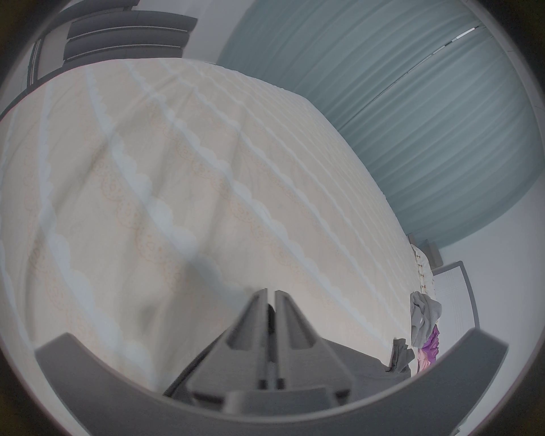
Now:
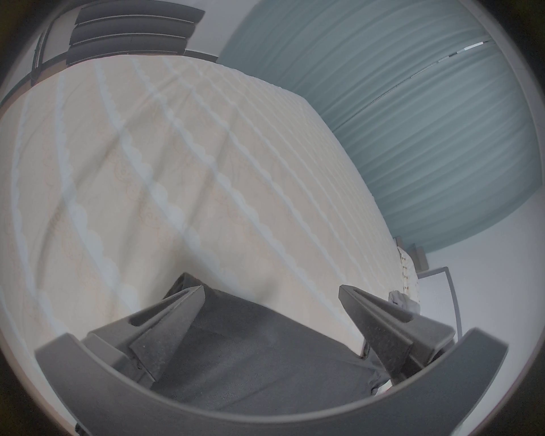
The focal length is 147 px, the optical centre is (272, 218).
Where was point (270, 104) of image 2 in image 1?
[277, 104]
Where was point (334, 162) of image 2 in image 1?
[346, 162]
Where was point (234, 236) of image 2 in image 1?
[263, 261]
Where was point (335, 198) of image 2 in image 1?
[354, 201]
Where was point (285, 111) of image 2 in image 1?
[292, 111]
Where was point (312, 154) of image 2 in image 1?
[326, 155]
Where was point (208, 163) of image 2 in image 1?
[221, 170]
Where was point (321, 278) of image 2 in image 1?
[354, 293]
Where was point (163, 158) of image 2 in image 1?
[164, 166]
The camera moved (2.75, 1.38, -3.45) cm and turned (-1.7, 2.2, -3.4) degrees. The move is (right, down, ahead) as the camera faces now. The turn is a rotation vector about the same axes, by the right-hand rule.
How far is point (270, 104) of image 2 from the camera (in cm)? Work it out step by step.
In image 1: (277, 104)
Lens distortion: too large to triangulate
Estimated depth ≈ 40.2 cm
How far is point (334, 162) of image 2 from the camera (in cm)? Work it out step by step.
In image 1: (346, 162)
Lens distortion: too large to triangulate
Estimated depth ≈ 56.9 cm
